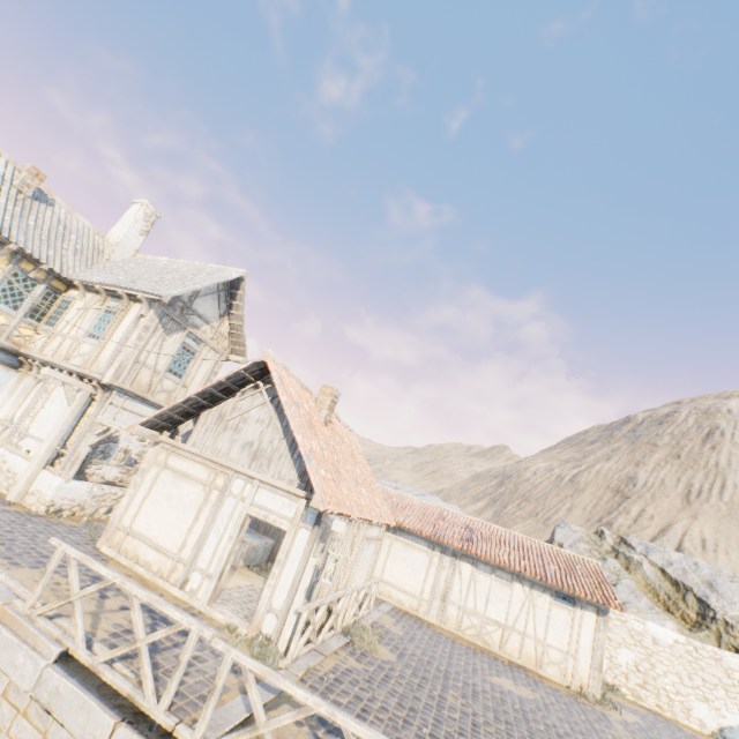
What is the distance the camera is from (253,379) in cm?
1019

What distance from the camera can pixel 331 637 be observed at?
938 centimetres

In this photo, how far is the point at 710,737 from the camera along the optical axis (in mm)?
13656

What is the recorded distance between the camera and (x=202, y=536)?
29.6ft

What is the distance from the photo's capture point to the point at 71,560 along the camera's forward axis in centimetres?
580

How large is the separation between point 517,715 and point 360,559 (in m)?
5.28

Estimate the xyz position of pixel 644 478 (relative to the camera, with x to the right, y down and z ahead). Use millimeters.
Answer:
(38523, 15264, 51688)

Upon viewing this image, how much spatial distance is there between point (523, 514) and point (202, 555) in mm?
53758

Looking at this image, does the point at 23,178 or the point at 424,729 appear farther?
the point at 23,178

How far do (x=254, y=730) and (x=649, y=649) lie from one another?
18.4 metres

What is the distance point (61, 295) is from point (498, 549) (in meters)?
20.0

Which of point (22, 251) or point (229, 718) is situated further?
point (22, 251)

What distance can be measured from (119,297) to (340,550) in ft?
37.2

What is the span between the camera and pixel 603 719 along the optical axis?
11.1 metres

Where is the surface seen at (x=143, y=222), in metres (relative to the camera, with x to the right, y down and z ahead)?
(-10.49, -6.84, 17.17)

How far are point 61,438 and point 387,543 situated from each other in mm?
12753

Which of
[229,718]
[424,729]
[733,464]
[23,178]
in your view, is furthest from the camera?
[733,464]

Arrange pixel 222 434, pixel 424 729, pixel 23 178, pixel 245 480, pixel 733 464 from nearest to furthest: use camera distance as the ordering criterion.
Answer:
1. pixel 424 729
2. pixel 245 480
3. pixel 222 434
4. pixel 23 178
5. pixel 733 464

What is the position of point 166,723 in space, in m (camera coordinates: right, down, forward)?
(-2.48, 4.33, 4.52)

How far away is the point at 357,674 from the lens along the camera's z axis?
26.4ft

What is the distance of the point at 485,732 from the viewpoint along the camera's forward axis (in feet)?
25.1

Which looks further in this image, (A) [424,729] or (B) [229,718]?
(A) [424,729]

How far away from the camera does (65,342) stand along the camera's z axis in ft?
41.7
